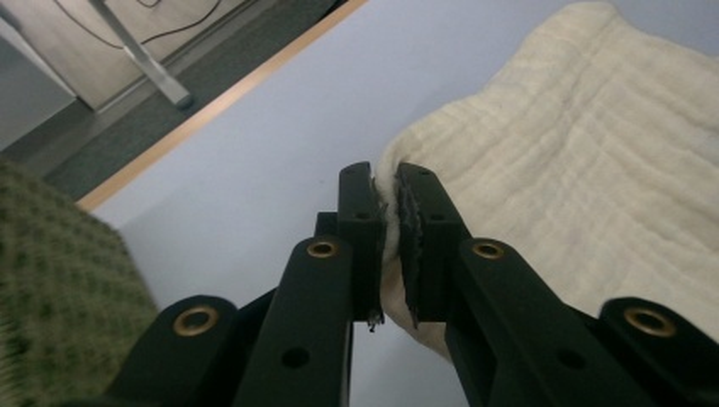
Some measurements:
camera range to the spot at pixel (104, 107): 144 cm.
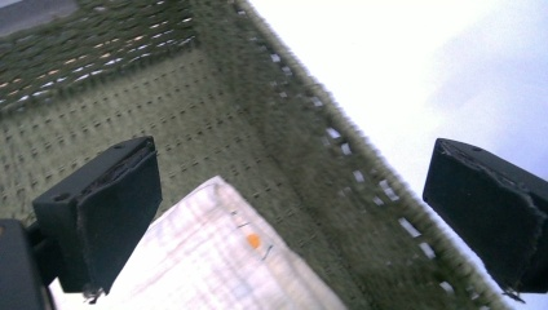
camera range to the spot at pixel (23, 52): 23 cm.
